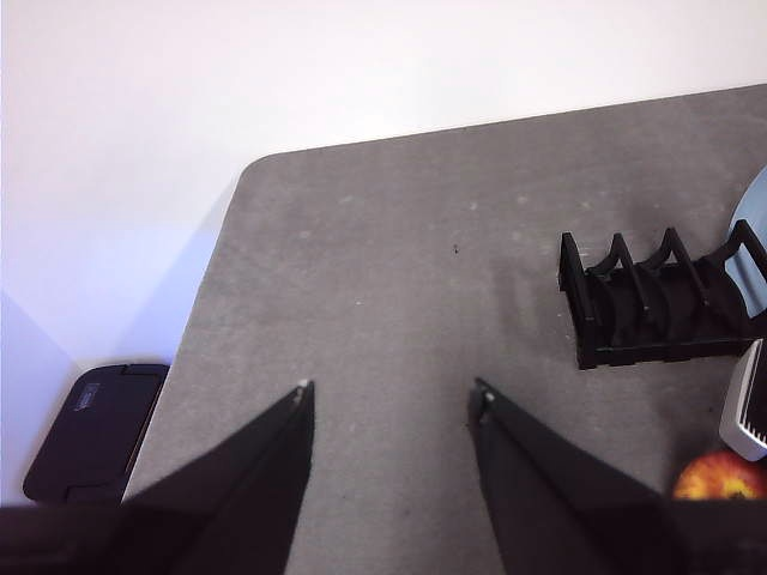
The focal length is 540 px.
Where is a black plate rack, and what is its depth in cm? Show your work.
Location: (618, 318)
Opposite edges: (661, 244), (669, 360)
Span in the image = sqrt((669 - 661)^2 + (360 - 244)^2) = 116 px
True span ≈ 12.4 cm
Distance = focal length * true span / span in the image = 540 * 12.4 / 116 = 57.7 cm
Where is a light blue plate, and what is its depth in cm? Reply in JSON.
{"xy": [741, 268], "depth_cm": 56.2}
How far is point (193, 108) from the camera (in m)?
0.868
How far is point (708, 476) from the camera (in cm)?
39.4
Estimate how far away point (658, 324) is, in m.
0.547
